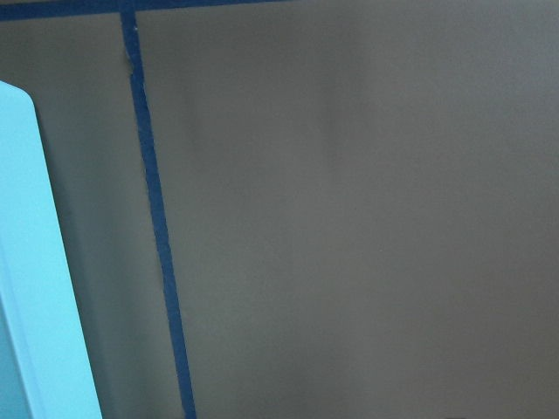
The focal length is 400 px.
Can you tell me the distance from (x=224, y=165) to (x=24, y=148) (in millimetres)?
126

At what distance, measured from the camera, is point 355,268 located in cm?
32.7

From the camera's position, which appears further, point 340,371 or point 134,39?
point 340,371

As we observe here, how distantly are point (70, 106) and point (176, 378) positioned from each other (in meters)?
0.222

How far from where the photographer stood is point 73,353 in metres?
0.269

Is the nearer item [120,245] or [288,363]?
[120,245]

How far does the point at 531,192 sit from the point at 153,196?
0.996ft

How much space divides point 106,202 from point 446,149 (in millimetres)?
263

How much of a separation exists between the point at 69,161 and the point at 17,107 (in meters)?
0.053

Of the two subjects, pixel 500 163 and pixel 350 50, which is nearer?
pixel 350 50

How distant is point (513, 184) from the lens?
1.083ft

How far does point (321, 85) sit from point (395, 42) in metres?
0.063

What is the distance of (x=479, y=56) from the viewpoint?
0.308 metres

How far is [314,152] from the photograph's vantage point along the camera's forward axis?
30.6cm

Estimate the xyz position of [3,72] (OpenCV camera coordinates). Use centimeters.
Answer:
(-18.8, -9.2, 27.2)

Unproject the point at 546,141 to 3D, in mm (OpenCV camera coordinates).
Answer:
(216, -54, 327)

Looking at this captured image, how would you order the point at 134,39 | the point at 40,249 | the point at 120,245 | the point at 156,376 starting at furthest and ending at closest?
the point at 156,376 → the point at 120,245 → the point at 134,39 → the point at 40,249

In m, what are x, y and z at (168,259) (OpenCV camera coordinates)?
(-0.086, 0.039, 0.308)

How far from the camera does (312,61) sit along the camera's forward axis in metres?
0.294

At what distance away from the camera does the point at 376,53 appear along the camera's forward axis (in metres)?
0.299

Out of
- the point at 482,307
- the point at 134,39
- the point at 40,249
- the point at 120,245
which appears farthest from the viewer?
the point at 482,307

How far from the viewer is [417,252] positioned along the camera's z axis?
13.02 inches

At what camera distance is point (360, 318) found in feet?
1.099
